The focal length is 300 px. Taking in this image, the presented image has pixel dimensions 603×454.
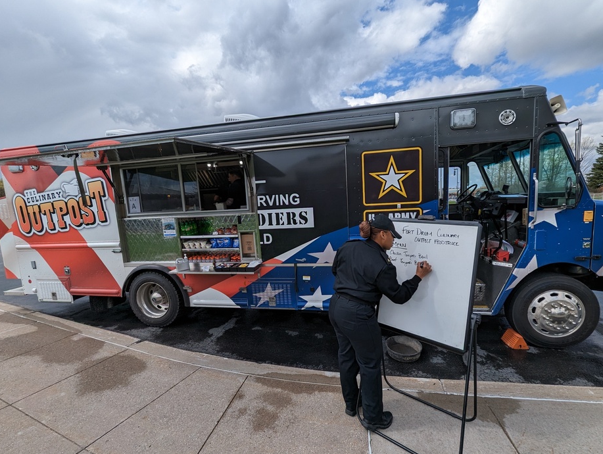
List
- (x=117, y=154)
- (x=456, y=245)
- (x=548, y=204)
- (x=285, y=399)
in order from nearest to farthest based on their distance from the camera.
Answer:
(x=456, y=245) → (x=285, y=399) → (x=548, y=204) → (x=117, y=154)

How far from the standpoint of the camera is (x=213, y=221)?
447 centimetres

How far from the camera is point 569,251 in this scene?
3353 mm

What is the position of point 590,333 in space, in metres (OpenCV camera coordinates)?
(3.42, 1.26, 3.39)

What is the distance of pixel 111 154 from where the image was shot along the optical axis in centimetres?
417

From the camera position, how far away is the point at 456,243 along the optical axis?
2265mm

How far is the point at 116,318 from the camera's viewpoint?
5.48 meters

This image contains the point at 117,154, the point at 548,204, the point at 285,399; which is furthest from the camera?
the point at 117,154

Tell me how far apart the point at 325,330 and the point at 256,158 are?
2733 millimetres

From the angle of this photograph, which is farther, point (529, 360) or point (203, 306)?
point (203, 306)

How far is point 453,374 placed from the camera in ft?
10.6

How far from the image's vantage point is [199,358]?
3.66 meters

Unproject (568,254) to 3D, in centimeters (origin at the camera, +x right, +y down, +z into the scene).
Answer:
(311, 32, 336)

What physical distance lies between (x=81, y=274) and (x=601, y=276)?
24.1ft

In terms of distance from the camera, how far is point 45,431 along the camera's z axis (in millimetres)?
2576

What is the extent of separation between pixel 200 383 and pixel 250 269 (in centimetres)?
149

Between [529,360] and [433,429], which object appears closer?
[433,429]

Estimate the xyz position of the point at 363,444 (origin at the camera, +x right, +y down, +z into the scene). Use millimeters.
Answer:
(470, 1643, 2213)

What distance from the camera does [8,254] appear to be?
18.0 ft

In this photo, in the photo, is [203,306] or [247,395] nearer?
[247,395]

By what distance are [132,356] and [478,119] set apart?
5.08 metres

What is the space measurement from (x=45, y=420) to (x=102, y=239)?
276cm

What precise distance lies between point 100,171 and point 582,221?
6461 mm
